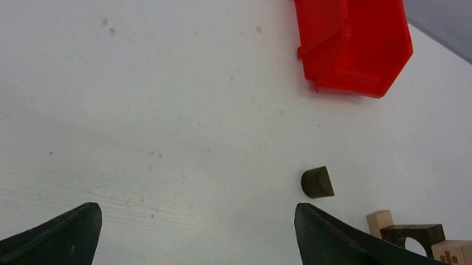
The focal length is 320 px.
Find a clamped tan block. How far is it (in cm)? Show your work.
Location: (378, 219)
Endpoints: (369, 227), (393, 221)
Apparent size = √((393 − 369)² + (227 − 221)²) = 25 px
Real size ≈ 3.5 cm
Depth = focal length × real size / apparent size = 320 × 3.5 / 25 = 44.8 cm
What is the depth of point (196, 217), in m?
0.317
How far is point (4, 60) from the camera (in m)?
0.264
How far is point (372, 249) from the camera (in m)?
0.088
